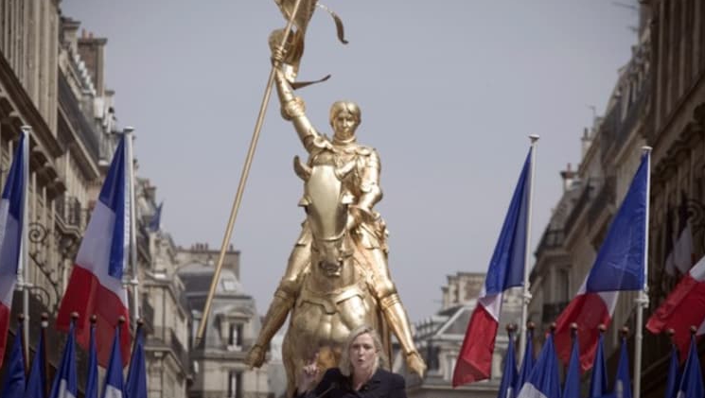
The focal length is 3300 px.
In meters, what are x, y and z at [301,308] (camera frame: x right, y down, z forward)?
(-0.55, 1.18, 35.44)

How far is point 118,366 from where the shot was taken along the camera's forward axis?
34.4 meters

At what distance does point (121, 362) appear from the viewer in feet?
113

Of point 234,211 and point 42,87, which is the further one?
point 42,87

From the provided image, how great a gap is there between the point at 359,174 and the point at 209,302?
228cm

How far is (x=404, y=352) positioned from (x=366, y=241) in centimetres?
146

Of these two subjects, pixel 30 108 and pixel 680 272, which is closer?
pixel 680 272

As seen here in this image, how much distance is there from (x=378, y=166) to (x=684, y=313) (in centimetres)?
433

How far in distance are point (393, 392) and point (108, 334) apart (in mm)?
12897

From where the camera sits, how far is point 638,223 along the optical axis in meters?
36.6

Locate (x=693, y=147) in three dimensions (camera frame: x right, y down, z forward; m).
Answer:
(5.38, -0.82, 52.02)

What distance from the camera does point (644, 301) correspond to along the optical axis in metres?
34.1

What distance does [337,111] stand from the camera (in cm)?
3697

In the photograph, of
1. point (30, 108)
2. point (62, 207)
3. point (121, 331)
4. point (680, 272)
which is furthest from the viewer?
point (62, 207)

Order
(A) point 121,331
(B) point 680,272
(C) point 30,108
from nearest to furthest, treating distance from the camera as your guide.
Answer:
1. (A) point 121,331
2. (B) point 680,272
3. (C) point 30,108

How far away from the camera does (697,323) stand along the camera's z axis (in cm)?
3462

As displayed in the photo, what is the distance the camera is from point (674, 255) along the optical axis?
44.9m

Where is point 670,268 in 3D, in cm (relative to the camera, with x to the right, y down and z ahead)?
(438, 95, 4540)

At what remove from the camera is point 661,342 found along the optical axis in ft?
153

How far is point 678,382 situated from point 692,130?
16.1 meters

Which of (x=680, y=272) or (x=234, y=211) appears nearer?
(x=234, y=211)

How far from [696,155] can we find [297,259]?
17.0m

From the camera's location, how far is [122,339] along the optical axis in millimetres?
35100
